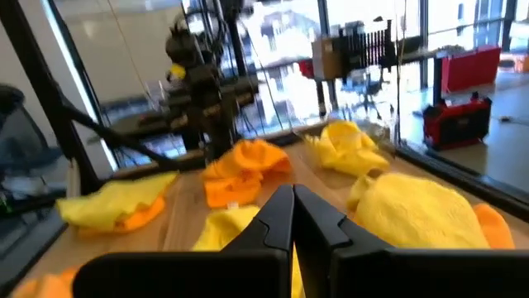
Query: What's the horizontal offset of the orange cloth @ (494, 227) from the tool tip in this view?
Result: For the orange cloth @ (494, 227): 260 millimeters to the right.
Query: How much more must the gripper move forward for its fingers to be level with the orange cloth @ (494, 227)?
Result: The orange cloth @ (494, 227): 171 millimeters.
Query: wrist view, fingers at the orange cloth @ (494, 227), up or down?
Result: Down, in its own frame.
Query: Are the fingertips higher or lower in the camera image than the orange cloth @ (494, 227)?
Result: In the camera image, the fingertips appear higher than the orange cloth @ (494, 227).
